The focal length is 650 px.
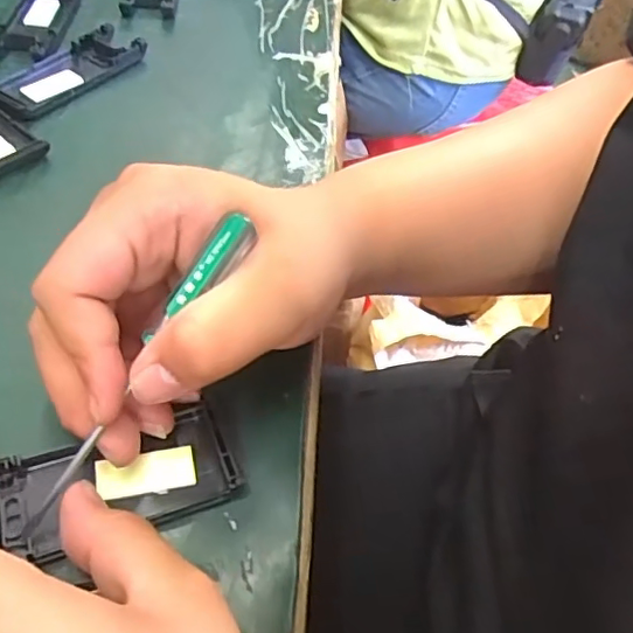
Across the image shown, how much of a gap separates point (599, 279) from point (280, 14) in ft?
1.08

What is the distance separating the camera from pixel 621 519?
23.0 centimetres

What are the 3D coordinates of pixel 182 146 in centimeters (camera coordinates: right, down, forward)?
(-7.6, -9.7, 36.6)

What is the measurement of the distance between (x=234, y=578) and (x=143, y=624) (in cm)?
6.7

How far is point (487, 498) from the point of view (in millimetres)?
322

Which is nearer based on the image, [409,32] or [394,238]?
[394,238]

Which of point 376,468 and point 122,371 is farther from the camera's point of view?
point 376,468

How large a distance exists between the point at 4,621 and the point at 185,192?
0.13m

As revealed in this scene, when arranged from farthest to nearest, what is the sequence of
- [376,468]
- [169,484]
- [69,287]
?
1. [376,468]
2. [169,484]
3. [69,287]

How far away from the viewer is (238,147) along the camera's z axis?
36.5cm

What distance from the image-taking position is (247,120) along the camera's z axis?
0.39m

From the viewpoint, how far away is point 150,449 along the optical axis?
0.24 meters

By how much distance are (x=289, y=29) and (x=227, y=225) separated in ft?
1.02

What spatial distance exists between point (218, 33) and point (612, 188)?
30.7 cm

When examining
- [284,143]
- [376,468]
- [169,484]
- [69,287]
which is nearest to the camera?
[69,287]

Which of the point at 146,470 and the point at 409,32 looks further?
the point at 409,32

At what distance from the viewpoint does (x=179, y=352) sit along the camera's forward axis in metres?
0.20

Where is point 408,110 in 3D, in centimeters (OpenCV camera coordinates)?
(12.0, -27.1, 85.3)

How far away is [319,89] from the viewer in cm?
41.8

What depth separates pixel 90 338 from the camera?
204 millimetres

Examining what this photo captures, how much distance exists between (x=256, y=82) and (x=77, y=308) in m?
0.26

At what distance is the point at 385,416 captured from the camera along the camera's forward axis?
0.43 metres

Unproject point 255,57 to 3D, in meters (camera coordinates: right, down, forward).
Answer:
(-0.042, -0.178, 0.442)
